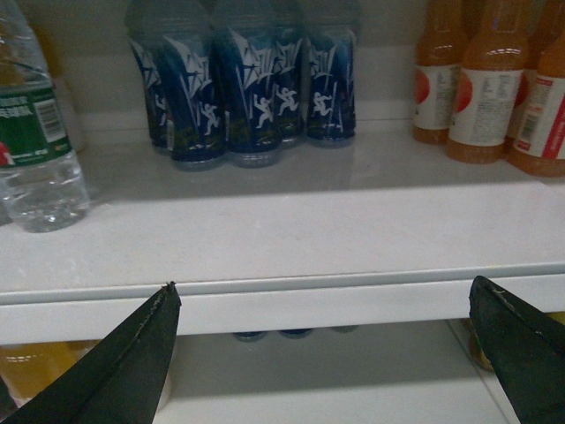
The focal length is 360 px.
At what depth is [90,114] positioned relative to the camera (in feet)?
1.647

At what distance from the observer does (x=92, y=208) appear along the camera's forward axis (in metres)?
0.351

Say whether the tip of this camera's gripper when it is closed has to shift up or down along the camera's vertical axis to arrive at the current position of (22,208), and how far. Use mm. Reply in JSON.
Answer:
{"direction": "up", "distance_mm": 33}

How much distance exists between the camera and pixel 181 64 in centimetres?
36.6

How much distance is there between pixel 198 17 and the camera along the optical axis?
1.181ft

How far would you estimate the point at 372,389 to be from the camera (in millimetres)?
506

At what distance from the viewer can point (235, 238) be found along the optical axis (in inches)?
11.79

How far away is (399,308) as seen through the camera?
0.257 meters

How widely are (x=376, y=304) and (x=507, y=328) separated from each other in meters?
0.174

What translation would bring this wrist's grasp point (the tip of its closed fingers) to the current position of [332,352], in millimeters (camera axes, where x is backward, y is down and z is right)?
(-463, 189, 58)

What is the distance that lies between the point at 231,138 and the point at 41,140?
19.6 centimetres

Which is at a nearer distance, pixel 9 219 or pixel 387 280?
pixel 387 280

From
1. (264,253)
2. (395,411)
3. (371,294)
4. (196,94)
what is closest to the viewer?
(371,294)

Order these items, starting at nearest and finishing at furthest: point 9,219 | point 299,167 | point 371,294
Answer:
point 371,294 → point 9,219 → point 299,167

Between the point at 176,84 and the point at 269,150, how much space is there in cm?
12.5

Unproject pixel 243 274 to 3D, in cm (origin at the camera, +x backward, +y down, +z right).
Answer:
(-25.8, 3.9, -3.4)

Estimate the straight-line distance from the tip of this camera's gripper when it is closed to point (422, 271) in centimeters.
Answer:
17.9

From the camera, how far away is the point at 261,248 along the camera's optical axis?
0.936 feet

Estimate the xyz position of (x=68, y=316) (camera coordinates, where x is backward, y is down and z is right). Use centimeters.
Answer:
(-24.0, 6.6, -15.1)

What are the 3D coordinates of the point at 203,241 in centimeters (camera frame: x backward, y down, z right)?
(-29.6, 1.8, -7.3)

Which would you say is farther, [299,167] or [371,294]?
[299,167]

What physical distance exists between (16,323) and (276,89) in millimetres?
343

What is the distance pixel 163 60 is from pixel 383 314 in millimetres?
328

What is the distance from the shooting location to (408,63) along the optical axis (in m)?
0.495

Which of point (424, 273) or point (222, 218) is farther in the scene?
point (222, 218)

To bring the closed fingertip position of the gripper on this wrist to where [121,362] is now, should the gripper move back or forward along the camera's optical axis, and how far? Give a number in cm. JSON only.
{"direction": "back", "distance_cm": 3.0}

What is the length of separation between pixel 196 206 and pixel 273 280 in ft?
0.463
